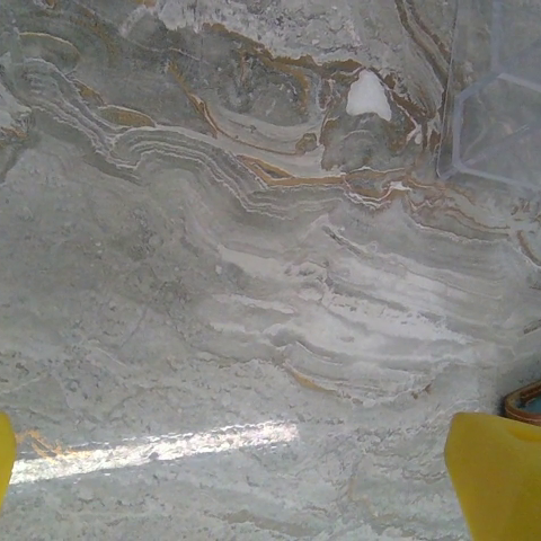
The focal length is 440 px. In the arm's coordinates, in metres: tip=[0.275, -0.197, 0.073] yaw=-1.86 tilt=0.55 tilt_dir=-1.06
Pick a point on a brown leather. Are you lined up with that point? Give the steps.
Brown leather: pixel (516, 400)
Going straight down, the gripper lands at: (158, 365)
Gap right in the image ≈ 0.179 m
Gap up in the image ≈ -0.037 m
Image right, in the arm's axes = (cos(yaw), sin(yaw)) = (cos(-1.86), sin(-1.86)) = (-0.285, -0.958)
Image up, in the arm's axes = (-sin(yaw), cos(yaw)) = (0.958, -0.285)
Move = gap right × image right + gap up × image up = 0.179 × (-0.285, -0.958) + (-0.037) × (0.958, -0.285) = (-0.086, -0.161) m
Goal = tip + move = (0.275, -0.197) + (-0.086, -0.161) = (0.189, -0.358) m
Length of the move = √((-0.086)² + (-0.161)²) = 0.183 m
Lined up (within 0.02 m)? 0.183 ≥ 0.02, so no
